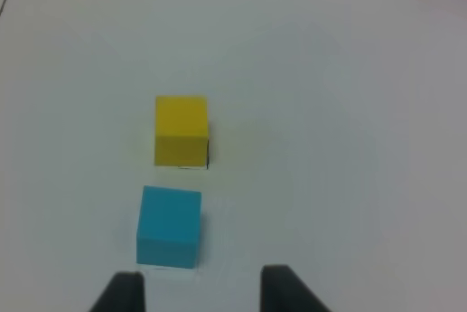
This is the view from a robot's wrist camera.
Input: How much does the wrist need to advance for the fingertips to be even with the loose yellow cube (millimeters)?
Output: 290 millimetres along the approach axis.
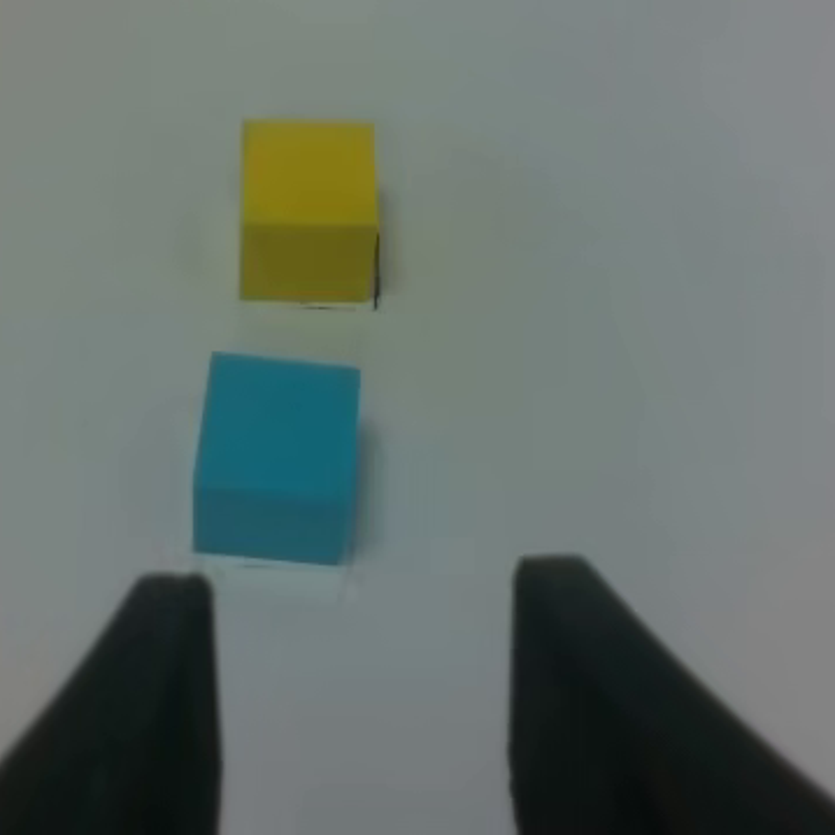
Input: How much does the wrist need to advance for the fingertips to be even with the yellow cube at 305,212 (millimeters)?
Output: 289 millimetres along the approach axis.
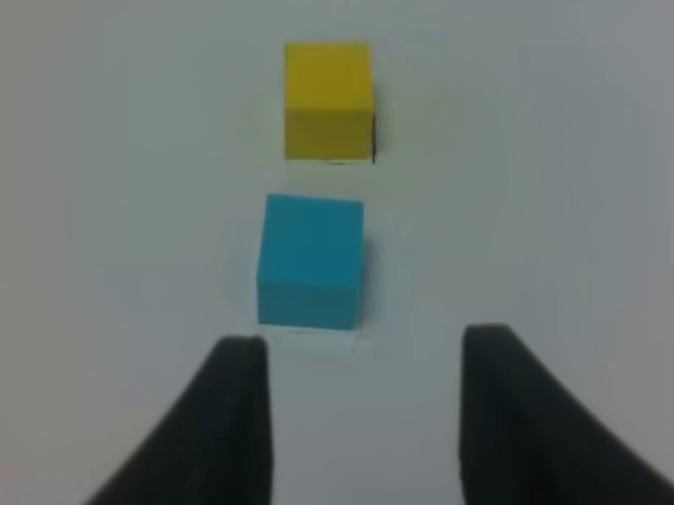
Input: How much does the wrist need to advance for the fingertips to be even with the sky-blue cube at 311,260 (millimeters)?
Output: 220 millimetres along the approach axis.
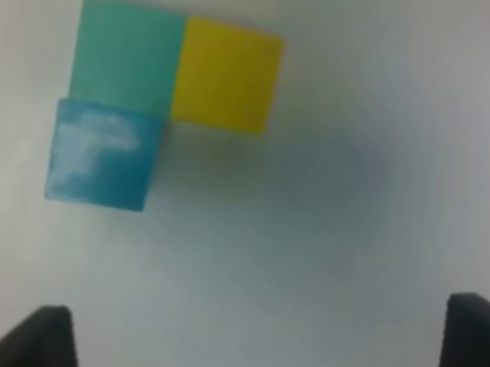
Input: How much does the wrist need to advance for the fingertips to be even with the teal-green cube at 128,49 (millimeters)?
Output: 140 millimetres along the approach axis.
